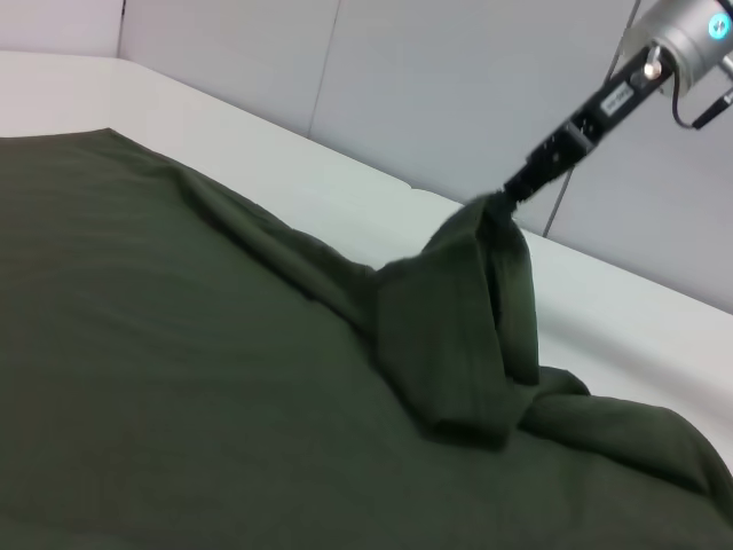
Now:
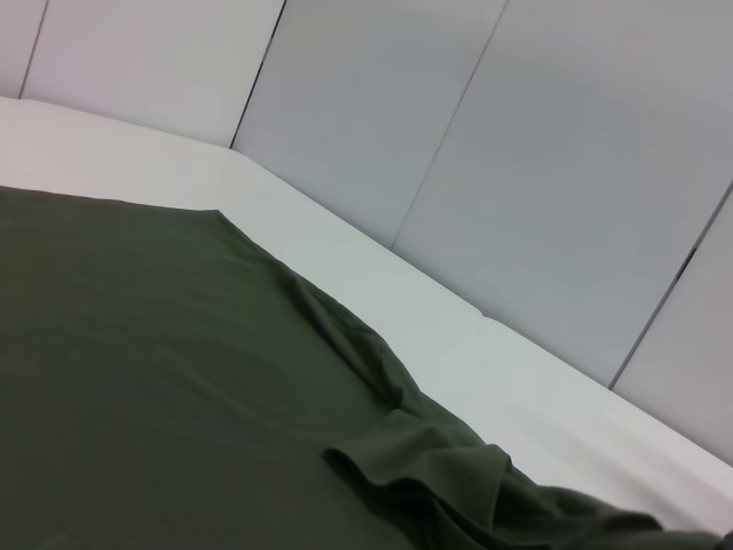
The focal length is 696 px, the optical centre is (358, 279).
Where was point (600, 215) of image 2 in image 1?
[511, 63]
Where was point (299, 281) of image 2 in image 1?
[207, 188]
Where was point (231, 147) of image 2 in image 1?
[118, 55]
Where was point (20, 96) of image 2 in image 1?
out of view
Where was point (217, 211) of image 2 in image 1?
[108, 129]
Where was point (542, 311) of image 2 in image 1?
[468, 173]
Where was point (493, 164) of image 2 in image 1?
[395, 26]
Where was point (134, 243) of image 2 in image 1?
[16, 179]
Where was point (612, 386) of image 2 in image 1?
[545, 234]
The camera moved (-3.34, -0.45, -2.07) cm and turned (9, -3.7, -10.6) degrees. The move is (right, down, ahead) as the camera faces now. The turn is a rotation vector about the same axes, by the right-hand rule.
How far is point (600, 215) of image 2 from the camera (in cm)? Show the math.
In image 1: (511, 63)
Lens distortion: small
With the camera's turn undone = (511, 63) rotated by (-9, 3.7, 10.6) degrees = (580, 210)
Disparity in x = 580 − 600 = -20 px
Pixels from centre = 580 − 358 = 222 px
Depth = (focal length × move right − pixels from centre × move ahead) / disparity = (696 × (-3.34) − 222 × (-2.07)) / (-20) = (-2324.64 − (-459.54)) / (-20) = -1865.1 / (-20) = 93.3 cm
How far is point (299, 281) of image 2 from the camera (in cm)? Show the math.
In image 1: (207, 188)
Lens distortion: small
With the camera's turn undone = (207, 188) rotated by (-9, 3.7, 10.6) degrees = (264, 276)
Disparity in x = 264 − 299 = -35 px
Pixels from centre = 264 − 358 = -94 px
Depth = (focal length × move right − pixels from centre × move ahead) / disparity = (696 × (-3.34) − (-94) × (-2.07)) / (-35) = (-2324.64 − 194.58) / (-35) = -2519.22 / (-35) = 72.0 cm
